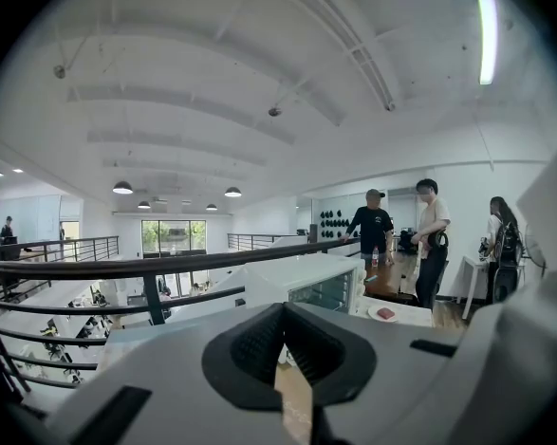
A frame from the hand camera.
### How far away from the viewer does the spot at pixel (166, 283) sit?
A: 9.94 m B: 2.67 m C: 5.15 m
C

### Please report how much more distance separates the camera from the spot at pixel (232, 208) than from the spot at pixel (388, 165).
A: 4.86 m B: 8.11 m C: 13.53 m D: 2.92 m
A

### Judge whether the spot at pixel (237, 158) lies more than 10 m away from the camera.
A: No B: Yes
A

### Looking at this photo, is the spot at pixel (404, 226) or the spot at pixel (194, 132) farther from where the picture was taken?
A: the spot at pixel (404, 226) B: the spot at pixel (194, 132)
A

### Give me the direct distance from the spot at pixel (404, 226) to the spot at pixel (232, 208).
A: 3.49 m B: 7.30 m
B

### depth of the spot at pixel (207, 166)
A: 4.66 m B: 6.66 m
A

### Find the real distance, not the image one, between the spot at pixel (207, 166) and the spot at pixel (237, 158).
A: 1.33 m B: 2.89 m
A

